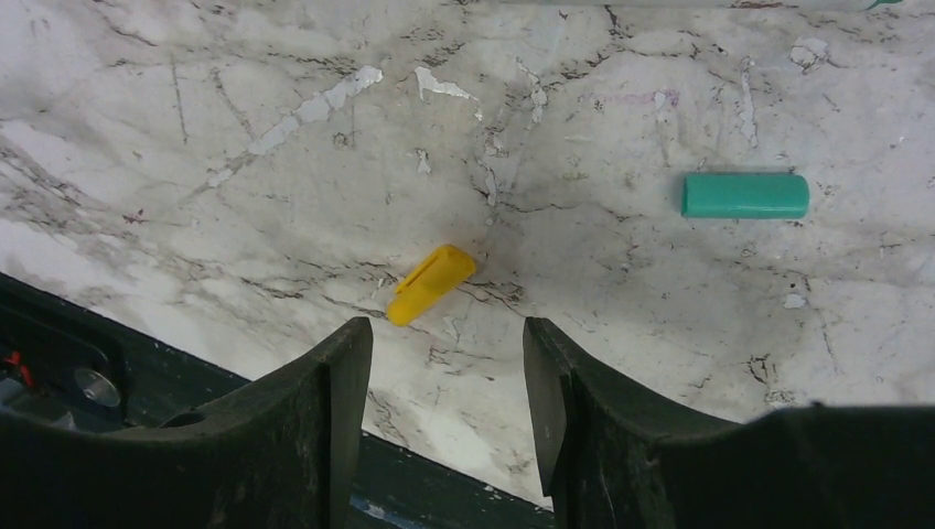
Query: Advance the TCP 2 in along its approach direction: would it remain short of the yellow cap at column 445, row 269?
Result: no
